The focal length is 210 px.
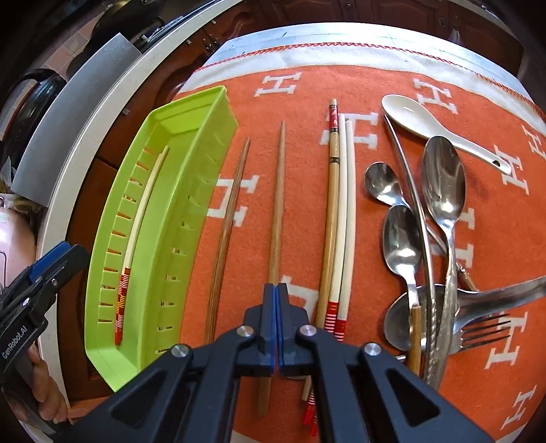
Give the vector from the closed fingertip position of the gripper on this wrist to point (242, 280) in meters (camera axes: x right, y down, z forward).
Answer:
(-0.024, -0.004, 0.017)

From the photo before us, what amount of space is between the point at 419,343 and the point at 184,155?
26.4 centimetres

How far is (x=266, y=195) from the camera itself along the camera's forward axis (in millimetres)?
158

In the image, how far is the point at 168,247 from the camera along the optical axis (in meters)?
0.13

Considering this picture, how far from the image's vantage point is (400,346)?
0.304 ft

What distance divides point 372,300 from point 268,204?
0.327 ft

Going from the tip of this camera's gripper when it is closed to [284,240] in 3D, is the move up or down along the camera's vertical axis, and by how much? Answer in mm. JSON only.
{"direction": "up", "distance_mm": 33}

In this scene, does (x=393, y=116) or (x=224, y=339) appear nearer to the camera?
(x=224, y=339)

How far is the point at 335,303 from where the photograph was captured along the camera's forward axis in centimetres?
11.7

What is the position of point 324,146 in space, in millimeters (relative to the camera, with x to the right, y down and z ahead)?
(40, -71, 153)

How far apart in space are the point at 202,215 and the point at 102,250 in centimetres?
12.6

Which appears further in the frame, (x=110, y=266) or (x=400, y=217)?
(x=110, y=266)

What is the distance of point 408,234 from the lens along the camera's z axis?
109 millimetres

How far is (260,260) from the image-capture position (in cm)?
14.6

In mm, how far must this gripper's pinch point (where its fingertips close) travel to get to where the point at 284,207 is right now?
61

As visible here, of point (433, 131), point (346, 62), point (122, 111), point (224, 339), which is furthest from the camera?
point (122, 111)

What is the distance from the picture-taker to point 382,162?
0.407 feet

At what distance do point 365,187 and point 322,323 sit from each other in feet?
0.31

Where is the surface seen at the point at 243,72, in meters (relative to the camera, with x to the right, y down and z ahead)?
(-0.042, -0.229, 0.224)

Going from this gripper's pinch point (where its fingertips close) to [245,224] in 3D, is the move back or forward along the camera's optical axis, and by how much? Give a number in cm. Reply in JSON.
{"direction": "forward", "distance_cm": 2.8}

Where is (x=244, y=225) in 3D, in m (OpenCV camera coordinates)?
(-0.022, -0.007, 0.157)

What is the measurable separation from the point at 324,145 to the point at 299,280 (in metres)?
0.11

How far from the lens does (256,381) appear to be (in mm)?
123

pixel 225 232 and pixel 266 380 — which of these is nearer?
pixel 266 380

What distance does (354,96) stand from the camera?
156 mm

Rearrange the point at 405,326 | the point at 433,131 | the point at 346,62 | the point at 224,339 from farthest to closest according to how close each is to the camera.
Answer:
the point at 346,62, the point at 433,131, the point at 405,326, the point at 224,339

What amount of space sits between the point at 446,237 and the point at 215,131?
0.633 feet
